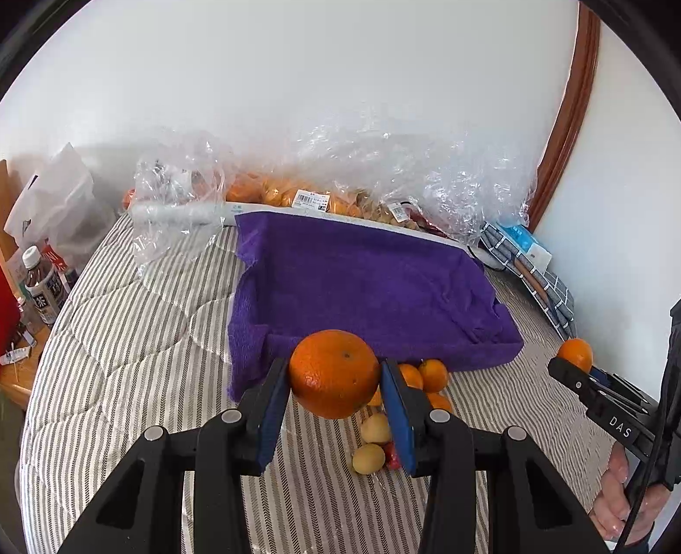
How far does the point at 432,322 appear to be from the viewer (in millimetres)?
314

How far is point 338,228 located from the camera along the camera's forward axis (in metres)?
0.38

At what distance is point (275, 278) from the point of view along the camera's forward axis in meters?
0.30

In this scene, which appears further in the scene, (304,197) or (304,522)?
(304,197)

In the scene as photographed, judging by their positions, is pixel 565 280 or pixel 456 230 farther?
pixel 565 280

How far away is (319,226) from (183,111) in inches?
13.59

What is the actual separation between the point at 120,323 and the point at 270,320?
0.16 meters

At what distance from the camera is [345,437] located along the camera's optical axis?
188mm

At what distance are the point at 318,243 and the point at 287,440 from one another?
25.6cm

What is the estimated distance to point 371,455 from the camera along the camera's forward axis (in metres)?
0.16

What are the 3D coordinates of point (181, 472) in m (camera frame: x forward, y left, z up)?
(0.056, 0.050, -0.060)

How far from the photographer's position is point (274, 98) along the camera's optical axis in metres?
0.39

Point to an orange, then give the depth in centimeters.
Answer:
(334, 373), 10.4 centimeters

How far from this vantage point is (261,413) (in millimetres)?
74

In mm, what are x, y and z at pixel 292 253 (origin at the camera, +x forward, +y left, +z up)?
(340, 62, 31)

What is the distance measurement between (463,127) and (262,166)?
1.343 feet

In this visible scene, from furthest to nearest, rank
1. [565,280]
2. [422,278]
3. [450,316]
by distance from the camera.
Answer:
[565,280] > [422,278] > [450,316]

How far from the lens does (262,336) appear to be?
0.19 m

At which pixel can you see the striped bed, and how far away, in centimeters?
[135, 343], 19.1 centimeters
